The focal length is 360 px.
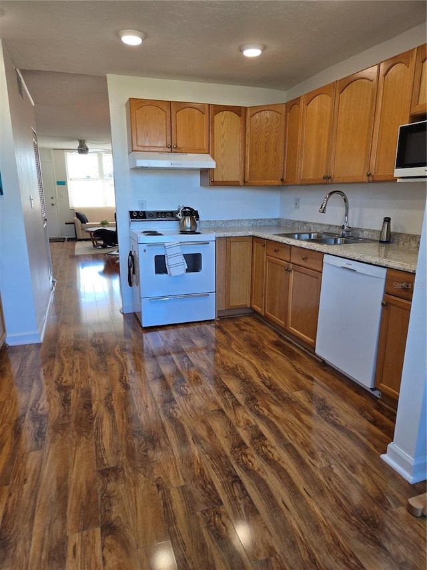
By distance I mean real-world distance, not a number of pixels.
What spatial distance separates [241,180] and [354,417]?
2.59 m

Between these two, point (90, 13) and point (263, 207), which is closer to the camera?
point (90, 13)

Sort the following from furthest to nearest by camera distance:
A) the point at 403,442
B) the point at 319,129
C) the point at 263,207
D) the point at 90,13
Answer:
the point at 263,207, the point at 319,129, the point at 90,13, the point at 403,442

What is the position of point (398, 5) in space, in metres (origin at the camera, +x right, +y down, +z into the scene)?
(1.12, -1.70, 2.18)

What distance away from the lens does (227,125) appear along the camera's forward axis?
3.67 m

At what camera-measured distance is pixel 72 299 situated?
14.9 feet

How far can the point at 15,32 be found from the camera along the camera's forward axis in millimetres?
2549

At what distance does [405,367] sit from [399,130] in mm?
1435

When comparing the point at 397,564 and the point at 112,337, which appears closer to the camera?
the point at 397,564

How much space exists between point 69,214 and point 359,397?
31.4ft

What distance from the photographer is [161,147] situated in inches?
139

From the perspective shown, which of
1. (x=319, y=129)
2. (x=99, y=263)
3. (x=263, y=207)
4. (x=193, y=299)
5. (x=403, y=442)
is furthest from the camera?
(x=99, y=263)

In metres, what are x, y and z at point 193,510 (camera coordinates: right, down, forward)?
(-0.09, 0.94, 1.50)

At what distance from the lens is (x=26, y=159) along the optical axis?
3.42m

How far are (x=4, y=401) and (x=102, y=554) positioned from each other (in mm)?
1390

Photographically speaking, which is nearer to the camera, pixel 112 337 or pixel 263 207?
pixel 112 337

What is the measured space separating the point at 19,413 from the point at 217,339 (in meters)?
1.67

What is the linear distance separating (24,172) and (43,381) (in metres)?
1.88

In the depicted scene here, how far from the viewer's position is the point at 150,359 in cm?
289

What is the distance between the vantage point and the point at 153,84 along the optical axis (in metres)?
3.63

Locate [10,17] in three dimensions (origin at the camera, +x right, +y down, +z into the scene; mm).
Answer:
(-1315, -1727, 2322)

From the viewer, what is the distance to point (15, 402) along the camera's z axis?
2297 millimetres

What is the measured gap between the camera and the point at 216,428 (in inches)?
80.2
